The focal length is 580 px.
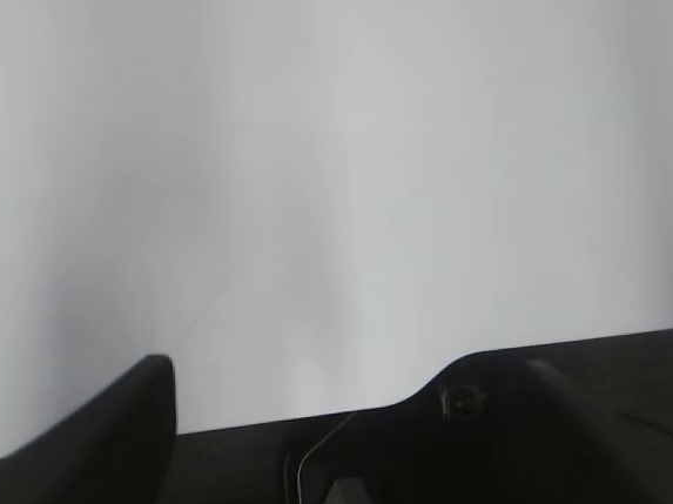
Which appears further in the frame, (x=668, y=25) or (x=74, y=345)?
(x=668, y=25)

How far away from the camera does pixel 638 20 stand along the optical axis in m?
0.365

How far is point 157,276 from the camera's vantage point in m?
0.330

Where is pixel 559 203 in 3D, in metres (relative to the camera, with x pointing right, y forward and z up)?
(0.136, 0.351, 0.029)

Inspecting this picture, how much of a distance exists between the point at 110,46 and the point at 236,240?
5.32 inches

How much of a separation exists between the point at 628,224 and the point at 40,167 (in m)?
0.348

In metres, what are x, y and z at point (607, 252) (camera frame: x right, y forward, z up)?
(0.164, 0.351, 0.000)

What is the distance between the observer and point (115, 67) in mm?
336

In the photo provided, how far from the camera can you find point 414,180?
0.346 meters

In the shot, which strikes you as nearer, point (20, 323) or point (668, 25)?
point (20, 323)

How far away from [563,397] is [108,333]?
282mm

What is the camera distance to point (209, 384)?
326 mm

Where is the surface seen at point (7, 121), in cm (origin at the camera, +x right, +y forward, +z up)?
(-18.6, 32.9, 7.4)

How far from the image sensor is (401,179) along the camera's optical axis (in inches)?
13.58

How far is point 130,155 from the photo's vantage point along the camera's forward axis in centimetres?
33.3

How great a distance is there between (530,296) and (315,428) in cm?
14.7

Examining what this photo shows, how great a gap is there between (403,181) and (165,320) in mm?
160

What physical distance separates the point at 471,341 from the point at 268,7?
23.3 cm

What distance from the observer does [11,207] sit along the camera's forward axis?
1.068 ft

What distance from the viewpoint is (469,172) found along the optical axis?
349 millimetres
